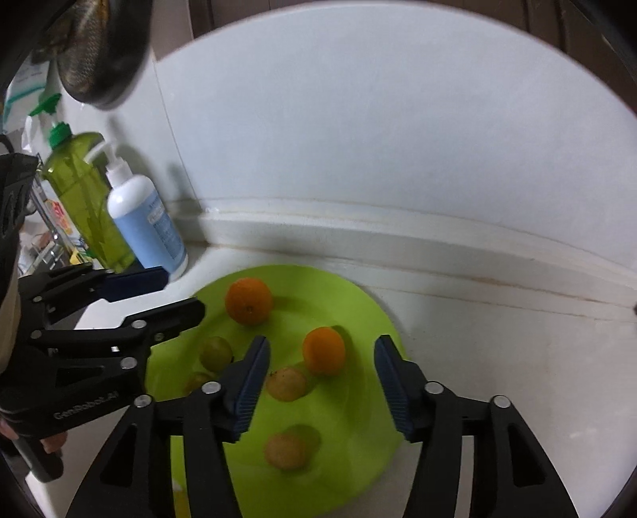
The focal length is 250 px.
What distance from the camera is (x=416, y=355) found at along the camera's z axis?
18.5 centimetres

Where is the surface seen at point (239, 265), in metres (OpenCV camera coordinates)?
(-0.096, -0.009, 0.276)

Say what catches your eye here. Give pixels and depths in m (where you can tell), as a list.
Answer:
- dark hanging strainer [100,44]
- lime green plate [358,319]: 0.193 m
- white-and-blue pump bottle [147,223]: 0.205 m
- green bottle [86,191]

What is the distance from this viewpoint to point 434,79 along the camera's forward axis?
0.399ft

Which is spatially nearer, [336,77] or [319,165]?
[336,77]

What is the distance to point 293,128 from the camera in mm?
183

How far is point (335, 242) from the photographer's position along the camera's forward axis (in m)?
0.250

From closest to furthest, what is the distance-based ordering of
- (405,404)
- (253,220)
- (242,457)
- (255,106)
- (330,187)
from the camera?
1. (405,404)
2. (242,457)
3. (255,106)
4. (330,187)
5. (253,220)

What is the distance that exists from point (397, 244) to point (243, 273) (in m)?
0.154

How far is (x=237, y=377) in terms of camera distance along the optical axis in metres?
0.081

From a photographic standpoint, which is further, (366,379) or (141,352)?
(366,379)

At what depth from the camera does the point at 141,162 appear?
0.793ft

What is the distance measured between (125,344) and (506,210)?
0.293 metres

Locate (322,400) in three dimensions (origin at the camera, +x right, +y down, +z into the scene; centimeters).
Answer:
(0.0, 9.3, 16.3)

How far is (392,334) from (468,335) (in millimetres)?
81

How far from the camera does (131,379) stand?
6.8 cm

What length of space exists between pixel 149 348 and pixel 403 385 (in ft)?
0.374

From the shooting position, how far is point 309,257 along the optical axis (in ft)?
0.896
